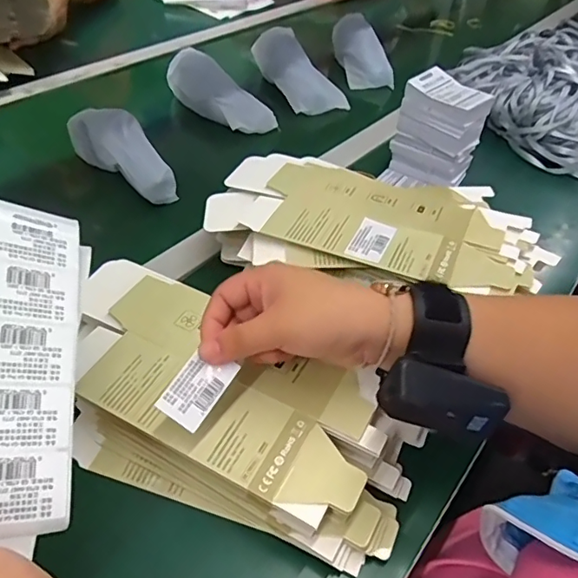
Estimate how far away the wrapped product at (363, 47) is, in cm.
90.2
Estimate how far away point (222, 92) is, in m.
0.70
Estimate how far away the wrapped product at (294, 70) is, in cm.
80.8
